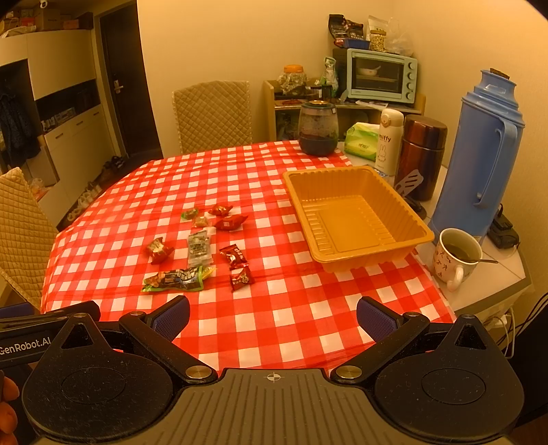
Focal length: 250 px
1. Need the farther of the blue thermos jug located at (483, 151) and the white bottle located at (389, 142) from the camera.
The farther one is the white bottle.
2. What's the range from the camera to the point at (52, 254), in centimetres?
About 49.9cm from the camera.
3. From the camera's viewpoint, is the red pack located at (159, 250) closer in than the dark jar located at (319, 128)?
yes
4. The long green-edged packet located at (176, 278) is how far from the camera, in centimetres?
It's about 39.3cm away.
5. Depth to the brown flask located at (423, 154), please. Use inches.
I'd estimate 19.3in.
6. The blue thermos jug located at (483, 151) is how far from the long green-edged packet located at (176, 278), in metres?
The distance is about 0.537m.
